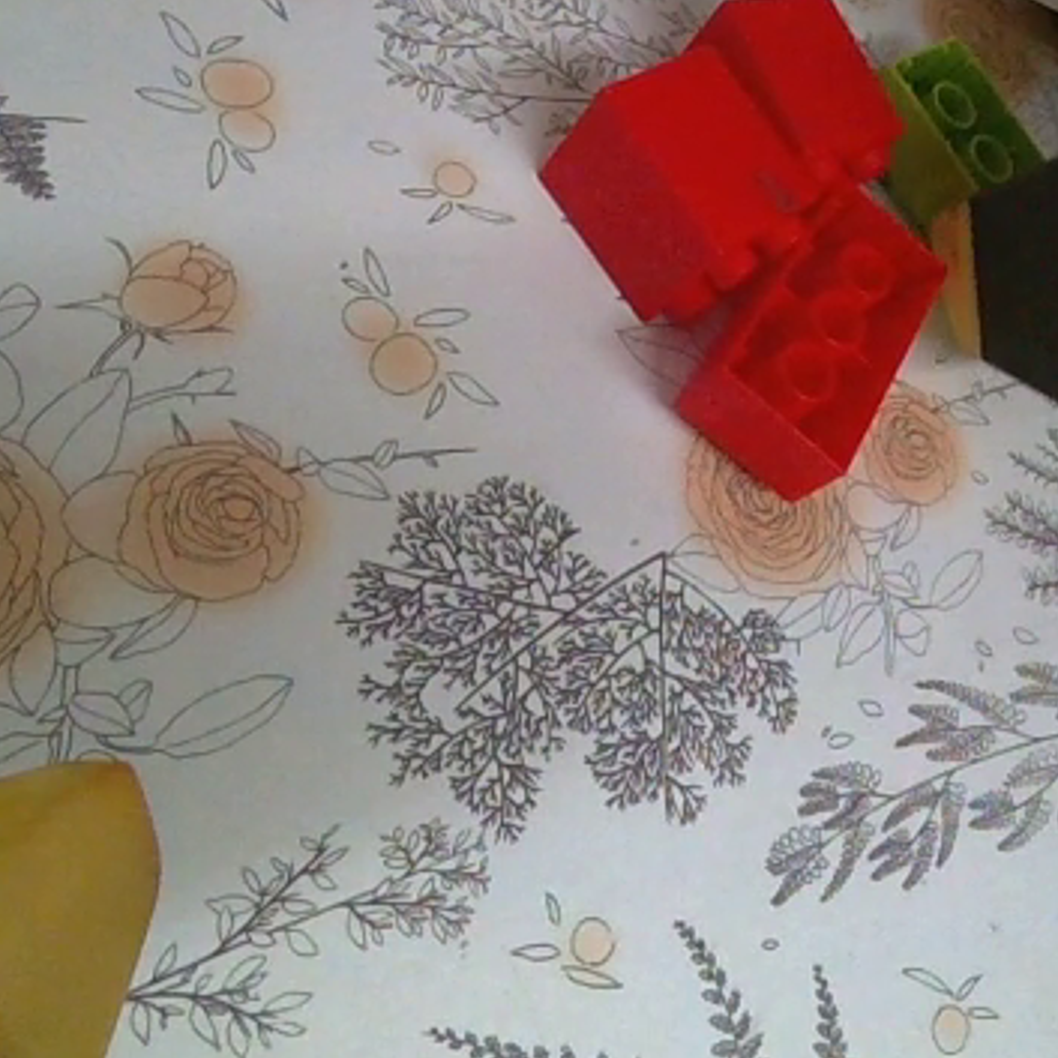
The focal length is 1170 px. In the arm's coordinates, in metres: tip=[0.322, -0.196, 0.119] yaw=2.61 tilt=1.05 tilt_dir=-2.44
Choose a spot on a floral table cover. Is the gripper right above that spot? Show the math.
Floral table cover: at (196, 424)
Spot straight below the gripper: (369, 910)
Gap right in the picture ≈ -0.037 m
Gap up in the picture ≈ 0.070 m
Picture right, in the arm's axes = (cos(yaw), sin(yaw)) = (cos(2.61), sin(2.61)) = (-0.862, 0.507)
Picture up, in the arm's axes = (-sin(yaw), cos(yaw)) = (-0.507, -0.862)
Move = gap right * picture right + gap up * picture up = -0.037 * (-0.862, 0.507) + 0.070 * (-0.507, -0.862) = (-0.004, -0.079) m
Target = tip + move = (0.322, -0.196) + (-0.004, -0.079) = (0.318, -0.275) m
Length of the move = sqrt((-0.004)^2 + (-0.079)^2) = 0.079 m
Lined up (within 0.02 m)? 0.079 >= 0.02, so no
